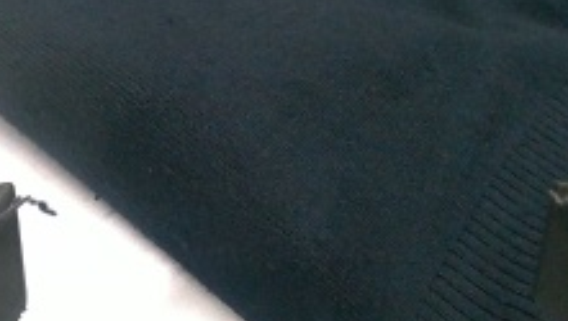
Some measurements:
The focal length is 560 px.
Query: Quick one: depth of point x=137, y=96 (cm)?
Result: About 16.0 centimetres.
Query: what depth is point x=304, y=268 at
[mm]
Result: Depth: 141 millimetres.
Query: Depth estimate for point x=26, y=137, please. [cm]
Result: About 16.2 centimetres.
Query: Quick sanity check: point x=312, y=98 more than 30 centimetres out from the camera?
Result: no
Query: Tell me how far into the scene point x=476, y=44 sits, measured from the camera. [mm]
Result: 205 millimetres, roughly.
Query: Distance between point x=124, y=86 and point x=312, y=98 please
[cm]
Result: The distance is about 5.8 centimetres.
